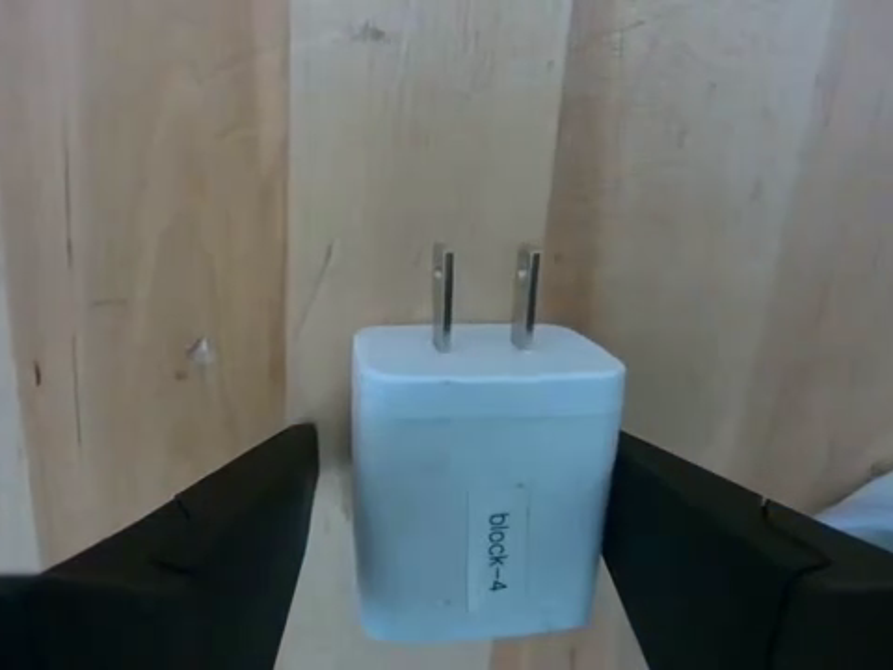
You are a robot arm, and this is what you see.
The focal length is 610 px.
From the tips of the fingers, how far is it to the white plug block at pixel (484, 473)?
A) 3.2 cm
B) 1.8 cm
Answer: A)
